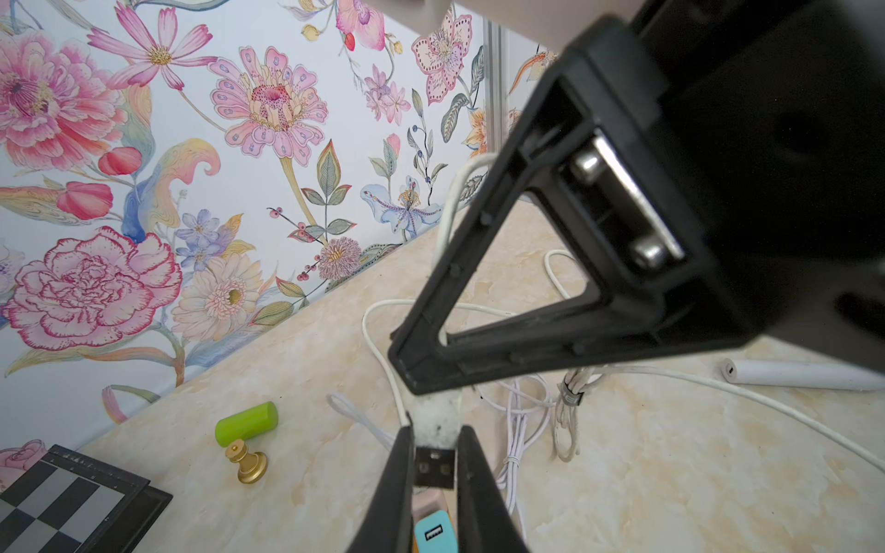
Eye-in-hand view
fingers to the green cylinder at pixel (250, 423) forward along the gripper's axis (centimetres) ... 18
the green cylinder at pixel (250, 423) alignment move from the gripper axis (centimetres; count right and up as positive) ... (-21, -22)
